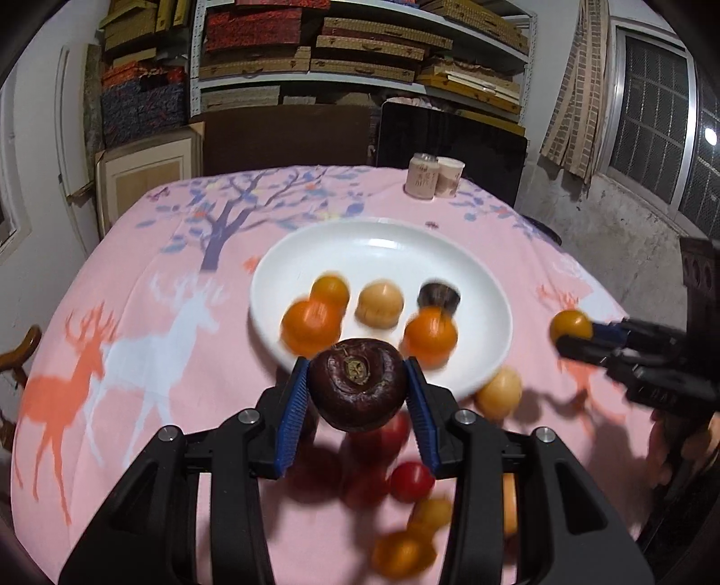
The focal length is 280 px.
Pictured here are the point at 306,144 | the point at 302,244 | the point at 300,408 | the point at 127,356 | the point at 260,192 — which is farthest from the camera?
the point at 306,144

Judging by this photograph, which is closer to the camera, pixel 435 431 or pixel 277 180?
pixel 435 431

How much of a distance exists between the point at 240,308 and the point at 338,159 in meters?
1.227

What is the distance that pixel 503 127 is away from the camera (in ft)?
4.177

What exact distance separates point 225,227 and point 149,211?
0.216 metres

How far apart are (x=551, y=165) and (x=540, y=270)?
1.495 m

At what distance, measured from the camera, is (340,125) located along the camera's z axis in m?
1.174

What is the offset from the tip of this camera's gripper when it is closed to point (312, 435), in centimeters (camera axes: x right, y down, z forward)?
(-3.0, 6.0, 4.1)

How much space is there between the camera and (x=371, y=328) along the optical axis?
0.830 ft

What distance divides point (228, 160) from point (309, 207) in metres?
0.973

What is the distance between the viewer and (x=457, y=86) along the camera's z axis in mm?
1089

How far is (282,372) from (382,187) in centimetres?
48.3

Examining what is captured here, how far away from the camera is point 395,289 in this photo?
246 millimetres

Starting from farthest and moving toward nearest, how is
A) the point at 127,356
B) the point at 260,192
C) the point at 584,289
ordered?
1. the point at 260,192
2. the point at 584,289
3. the point at 127,356

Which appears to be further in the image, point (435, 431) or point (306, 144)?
point (306, 144)

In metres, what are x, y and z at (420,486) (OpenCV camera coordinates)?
(0.039, 0.115, 0.136)

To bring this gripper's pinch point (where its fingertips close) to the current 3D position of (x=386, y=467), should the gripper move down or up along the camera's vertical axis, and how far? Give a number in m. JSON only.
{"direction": "down", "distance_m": 0.072}

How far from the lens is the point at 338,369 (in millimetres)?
107

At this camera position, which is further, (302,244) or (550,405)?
(302,244)

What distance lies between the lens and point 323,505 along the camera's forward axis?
13.9 cm

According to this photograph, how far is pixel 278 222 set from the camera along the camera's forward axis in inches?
15.67

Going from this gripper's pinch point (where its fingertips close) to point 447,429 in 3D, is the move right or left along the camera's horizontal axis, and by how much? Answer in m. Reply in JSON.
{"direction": "right", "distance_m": 0.028}

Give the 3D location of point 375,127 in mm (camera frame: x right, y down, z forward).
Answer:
(100, -857, 1211)

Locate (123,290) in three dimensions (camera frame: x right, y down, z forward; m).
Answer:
(-0.278, -0.007, 0.243)

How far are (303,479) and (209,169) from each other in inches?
54.07

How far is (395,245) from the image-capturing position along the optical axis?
0.354 meters

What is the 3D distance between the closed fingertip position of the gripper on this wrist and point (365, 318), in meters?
0.122
